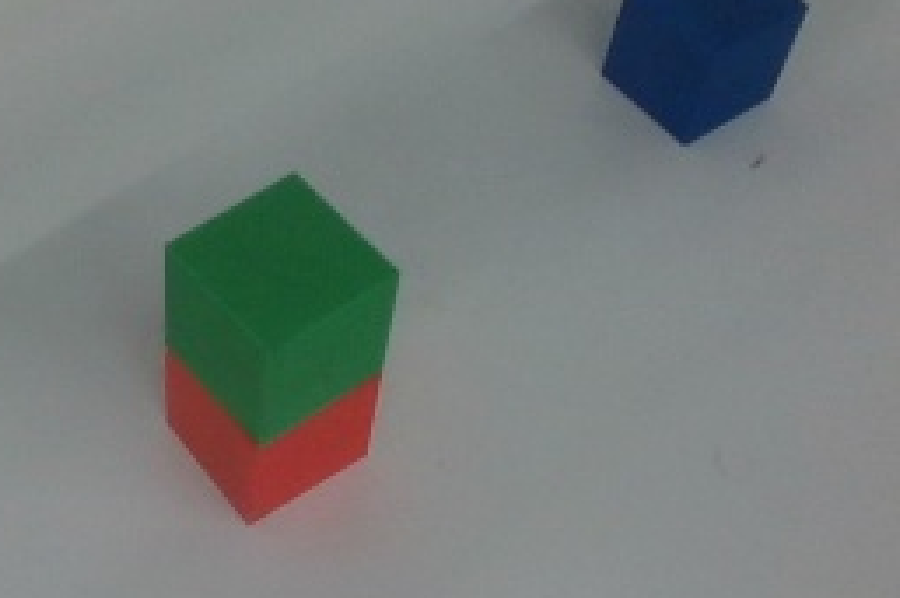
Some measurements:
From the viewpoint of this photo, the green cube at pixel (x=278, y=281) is 45.2 cm away.
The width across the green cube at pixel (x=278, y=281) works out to 6.7 cm.
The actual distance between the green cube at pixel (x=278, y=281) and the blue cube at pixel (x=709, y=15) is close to 24.7 cm.
